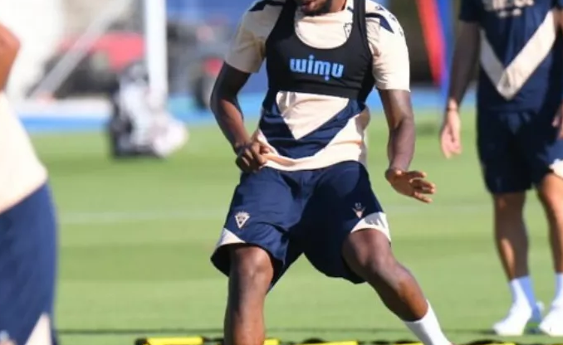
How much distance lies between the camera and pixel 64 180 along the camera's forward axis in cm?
4774

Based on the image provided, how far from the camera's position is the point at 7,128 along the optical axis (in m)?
10.6

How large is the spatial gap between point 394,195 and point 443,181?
125 inches

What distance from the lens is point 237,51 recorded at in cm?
1516

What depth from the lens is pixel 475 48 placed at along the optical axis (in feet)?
67.9

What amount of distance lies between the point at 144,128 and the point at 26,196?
141ft

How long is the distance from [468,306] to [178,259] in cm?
738

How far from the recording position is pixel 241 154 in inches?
576

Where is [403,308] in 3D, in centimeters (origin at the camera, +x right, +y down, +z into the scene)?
(48, 53, 1473)

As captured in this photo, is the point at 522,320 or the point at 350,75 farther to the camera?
the point at 522,320

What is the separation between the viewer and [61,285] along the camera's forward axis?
88.9ft

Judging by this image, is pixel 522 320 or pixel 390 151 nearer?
pixel 390 151

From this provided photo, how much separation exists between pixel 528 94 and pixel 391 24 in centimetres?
532

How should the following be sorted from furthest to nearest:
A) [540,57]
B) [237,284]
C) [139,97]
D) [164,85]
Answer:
1. [164,85]
2. [139,97]
3. [540,57]
4. [237,284]

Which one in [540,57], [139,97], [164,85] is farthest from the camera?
[164,85]

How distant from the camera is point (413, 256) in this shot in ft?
95.5

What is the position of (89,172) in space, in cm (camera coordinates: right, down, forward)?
(-255, -1, 5012)

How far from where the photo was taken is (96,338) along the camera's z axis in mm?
21450

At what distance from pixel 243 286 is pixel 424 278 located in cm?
1208

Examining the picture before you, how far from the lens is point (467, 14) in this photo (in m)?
20.7

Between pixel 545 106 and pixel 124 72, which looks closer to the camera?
pixel 545 106

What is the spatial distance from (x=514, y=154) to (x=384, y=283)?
20.3 feet

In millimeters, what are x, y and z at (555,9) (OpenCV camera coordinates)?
(1467, -875, 20205)
